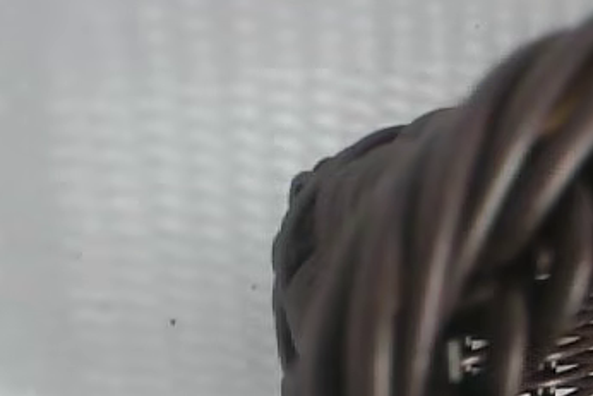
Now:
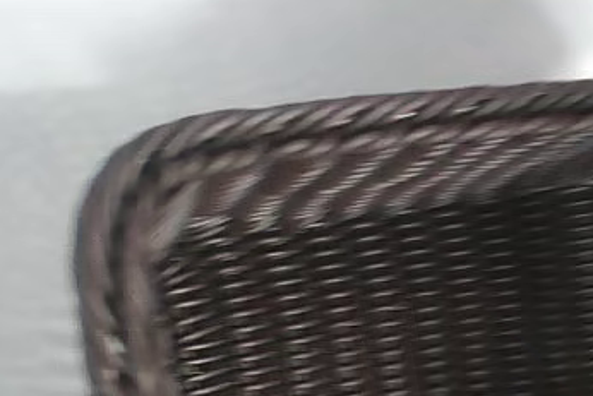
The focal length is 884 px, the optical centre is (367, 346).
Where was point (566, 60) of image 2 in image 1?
out of view
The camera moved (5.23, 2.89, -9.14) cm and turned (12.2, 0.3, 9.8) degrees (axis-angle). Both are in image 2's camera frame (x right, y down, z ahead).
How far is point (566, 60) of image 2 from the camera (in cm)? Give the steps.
Match in image 1: out of view, so can't triangulate
Depth by eye ≈ 40.3 cm
